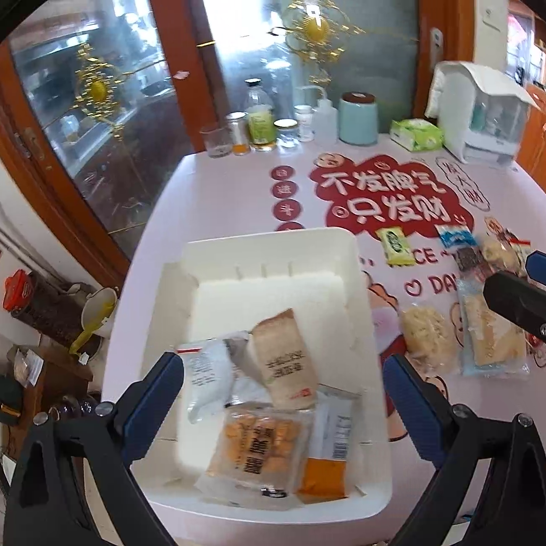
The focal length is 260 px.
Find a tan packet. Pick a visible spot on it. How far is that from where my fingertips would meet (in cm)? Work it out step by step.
Where the fingertips would meet: pixel (279, 352), depth ≈ 13.1 cm
Tan packet: pixel (286, 361), depth ≈ 29.7 cm
Ahead = object depth − fingertip depth = 29.7 − 13.1 = 16.6 cm
Right of the fingertips ≈ 0.8 cm
Down from the fingertips ≈ 5.6 cm
Distance = √(ahead² + right² + down²) = √(16.6² + 0.8² + 5.6²) = 17.5 cm
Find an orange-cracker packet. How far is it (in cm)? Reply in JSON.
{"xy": [259, 445], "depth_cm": 21.8}
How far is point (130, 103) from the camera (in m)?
0.529
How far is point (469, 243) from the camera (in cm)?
36.1
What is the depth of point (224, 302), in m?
0.366
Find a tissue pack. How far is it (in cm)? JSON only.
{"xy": [416, 135], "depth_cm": 51.2}
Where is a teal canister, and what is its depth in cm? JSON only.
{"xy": [358, 120], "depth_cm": 52.3}
